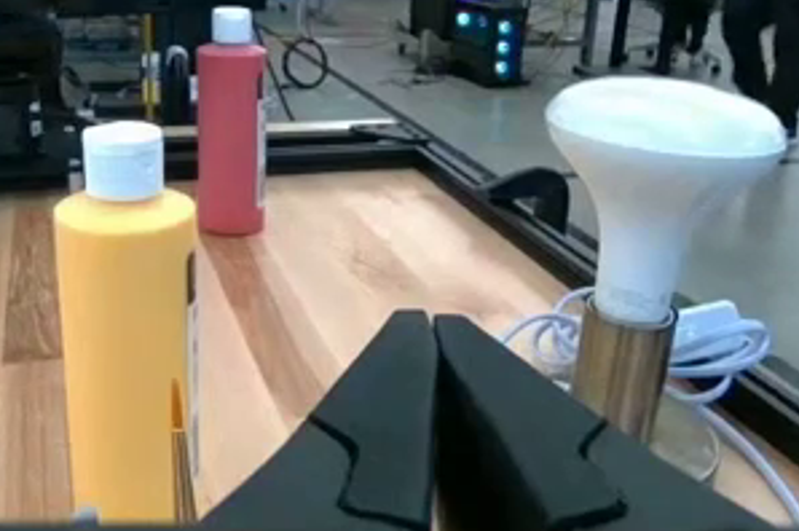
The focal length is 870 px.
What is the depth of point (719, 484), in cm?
39.4
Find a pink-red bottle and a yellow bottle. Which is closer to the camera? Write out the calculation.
Pink-red bottle: pixel (226, 60), depth ≈ 60.5 cm
Yellow bottle: pixel (124, 221), depth ≈ 29.6 cm
Compare the depths: 29.6 < 60.5
Answer: yellow bottle
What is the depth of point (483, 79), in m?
5.233
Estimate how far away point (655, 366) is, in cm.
37.7
